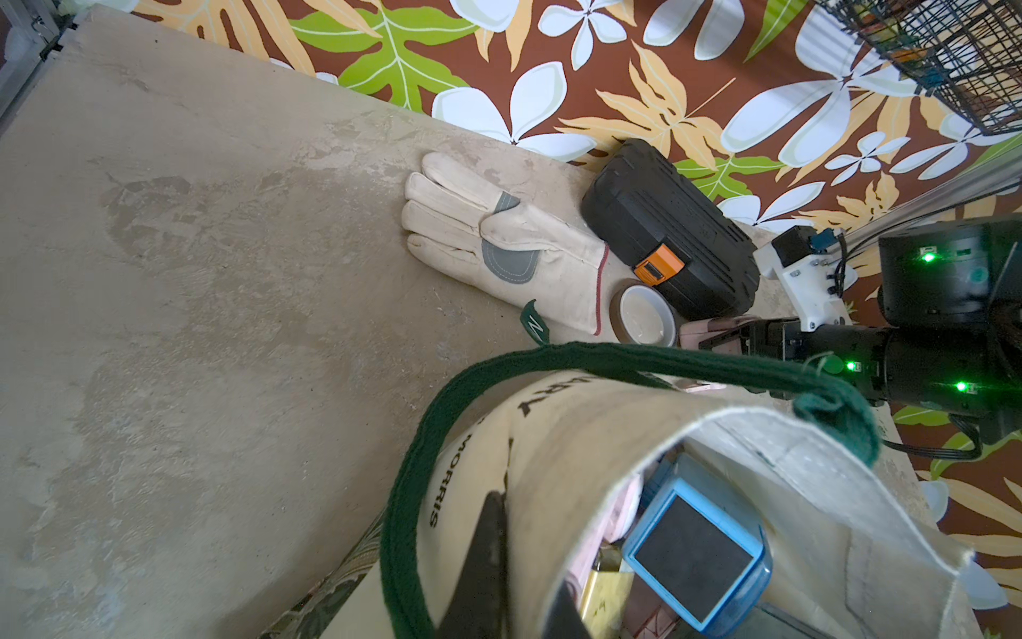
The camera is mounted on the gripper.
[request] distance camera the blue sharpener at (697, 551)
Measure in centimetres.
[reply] approx. 18.2 centimetres
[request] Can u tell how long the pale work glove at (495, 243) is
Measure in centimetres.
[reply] approx. 24.5 centimetres
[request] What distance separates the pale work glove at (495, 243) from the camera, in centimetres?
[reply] approx. 38.9 centimetres
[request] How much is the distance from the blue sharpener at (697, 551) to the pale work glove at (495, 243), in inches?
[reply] approx. 11.8 inches
